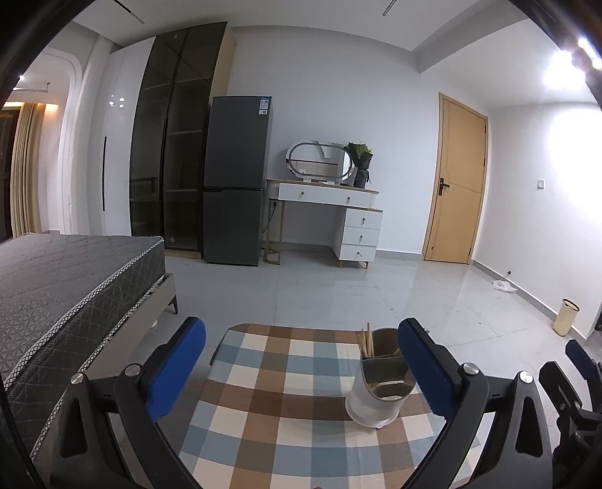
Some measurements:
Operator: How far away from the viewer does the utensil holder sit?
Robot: ~0.32 m
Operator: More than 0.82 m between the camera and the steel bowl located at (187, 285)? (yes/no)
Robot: No steel bowl in view, so I can't say.
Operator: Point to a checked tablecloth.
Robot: (263, 380)
